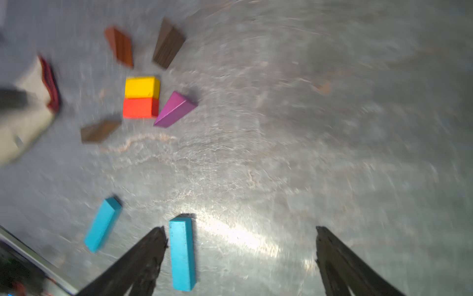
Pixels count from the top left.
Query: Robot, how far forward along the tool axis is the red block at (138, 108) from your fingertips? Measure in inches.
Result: about 7.8 inches
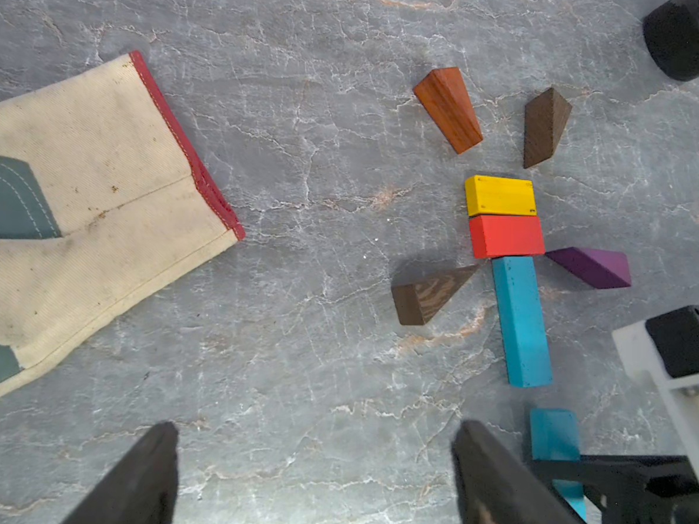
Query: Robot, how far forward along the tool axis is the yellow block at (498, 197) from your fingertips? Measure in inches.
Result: about 9.1 inches
